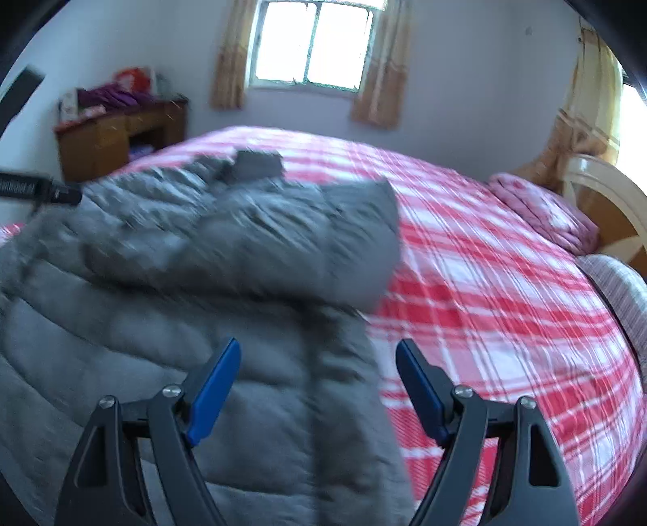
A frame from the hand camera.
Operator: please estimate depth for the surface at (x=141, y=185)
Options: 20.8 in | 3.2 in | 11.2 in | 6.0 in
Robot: 11.2 in
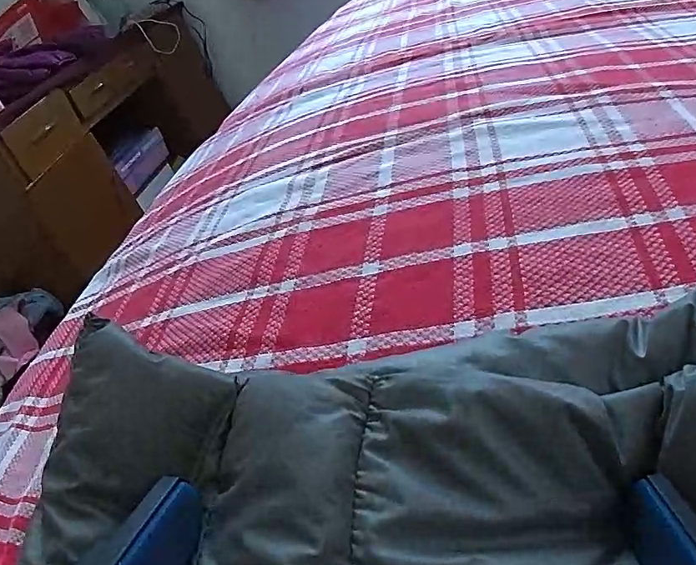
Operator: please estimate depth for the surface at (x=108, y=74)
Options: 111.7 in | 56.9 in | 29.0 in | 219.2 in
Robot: 56.9 in
